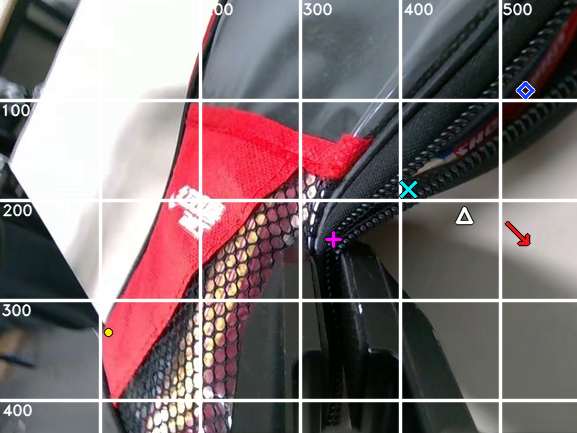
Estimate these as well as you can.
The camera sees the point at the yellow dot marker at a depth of 0.165 m.
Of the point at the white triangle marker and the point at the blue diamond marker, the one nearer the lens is the point at the blue diamond marker.
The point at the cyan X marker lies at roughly 0.076 m from the camera.
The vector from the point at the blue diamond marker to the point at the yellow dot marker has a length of 0.177 m.
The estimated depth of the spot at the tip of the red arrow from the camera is 0.081 m.
